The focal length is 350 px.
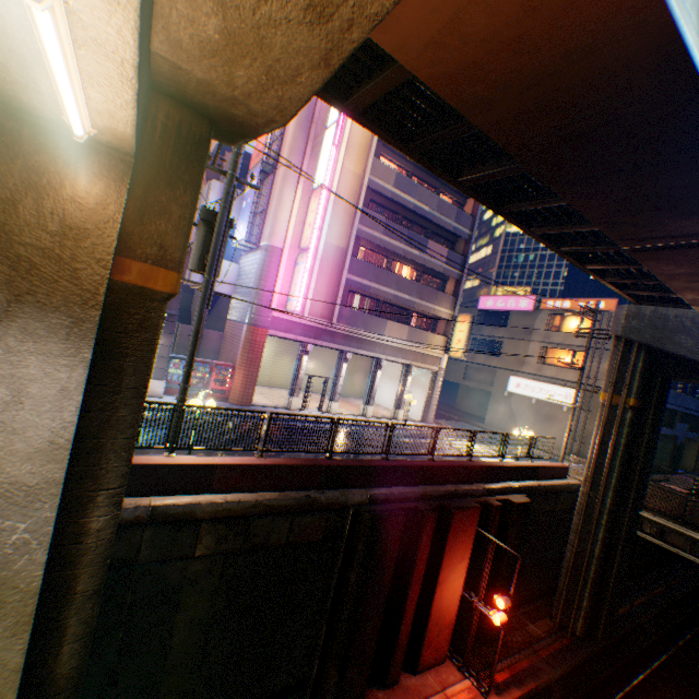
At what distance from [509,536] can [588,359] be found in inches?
778

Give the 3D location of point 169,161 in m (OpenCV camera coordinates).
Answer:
(-2.65, -2.78, 5.15)

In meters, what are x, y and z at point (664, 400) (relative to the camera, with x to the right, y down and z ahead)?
(14.82, 2.39, 16.44)

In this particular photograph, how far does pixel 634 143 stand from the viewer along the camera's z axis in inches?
172

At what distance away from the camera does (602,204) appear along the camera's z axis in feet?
19.3

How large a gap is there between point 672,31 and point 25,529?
879 cm

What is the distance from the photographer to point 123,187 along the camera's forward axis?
183 inches

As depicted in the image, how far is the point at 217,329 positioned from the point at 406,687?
21.8m

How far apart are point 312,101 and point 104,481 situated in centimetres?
2119

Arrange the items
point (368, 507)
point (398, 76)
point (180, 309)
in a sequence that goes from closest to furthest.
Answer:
point (398, 76) → point (368, 507) → point (180, 309)

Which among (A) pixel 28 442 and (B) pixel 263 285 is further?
(B) pixel 263 285

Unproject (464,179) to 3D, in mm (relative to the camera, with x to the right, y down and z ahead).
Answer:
(2911, -4290, 8828)

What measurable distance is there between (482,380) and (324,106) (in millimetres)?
27807

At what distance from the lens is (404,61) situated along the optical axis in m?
3.93

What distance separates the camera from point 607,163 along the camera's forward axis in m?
4.84

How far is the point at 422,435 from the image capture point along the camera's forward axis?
23594 mm

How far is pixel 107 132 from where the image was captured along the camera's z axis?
4.05 m

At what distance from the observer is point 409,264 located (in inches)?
1021

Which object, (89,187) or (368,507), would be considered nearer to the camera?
(89,187)

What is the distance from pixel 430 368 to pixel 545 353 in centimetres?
1226

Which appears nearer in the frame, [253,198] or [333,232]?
[253,198]

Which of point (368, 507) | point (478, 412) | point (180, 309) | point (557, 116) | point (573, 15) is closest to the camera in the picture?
point (573, 15)

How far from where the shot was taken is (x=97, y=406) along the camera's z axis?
5113mm
